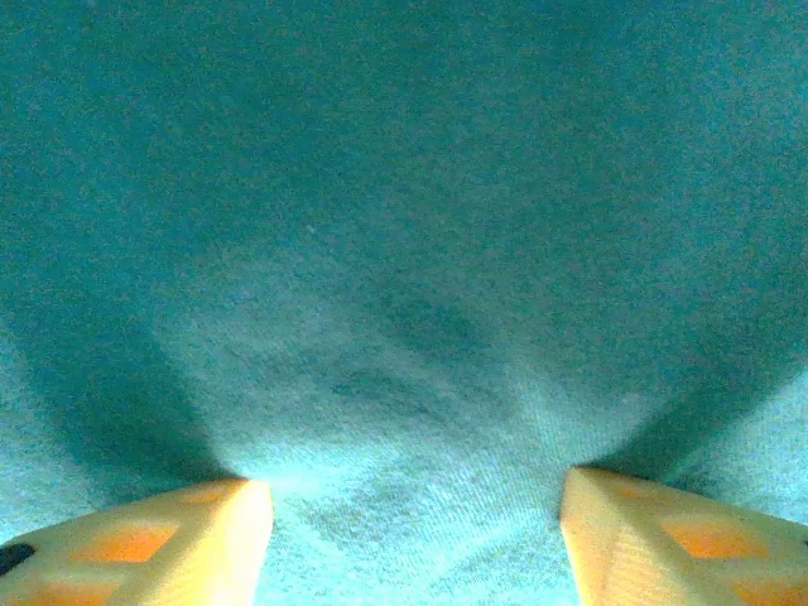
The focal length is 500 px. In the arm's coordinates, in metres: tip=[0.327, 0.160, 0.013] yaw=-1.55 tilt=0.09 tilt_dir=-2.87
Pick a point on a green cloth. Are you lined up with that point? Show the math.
Green cloth: pixel (397, 261)
Going straight down, the gripper lands at: (413, 491)
Error right in the image: about -0.002 m
Error up in the image: about 0.048 m
Image right, in the arm's axes = (cos(yaw), sin(yaw)) = (cos(-1.55), sin(-1.55)) = (0.021, -1.000)
Image up, in the arm's axes = (-sin(yaw), cos(yaw)) = (1.000, 0.021)
Move = error right * image right + error up * image up = -0.002 * (0.021, -1.000) + 0.048 * (1.000, 0.021) = (0.048, 0.003) m
Goal = tip + move = (0.327, 0.160) + (0.048, 0.003) = (0.375, 0.163) m
Distance to move = sqrt(0.048^2 + 0.003^2) = 0.048 m
Lined up (within 0.02 m)? 0.048 >= 0.02, so no
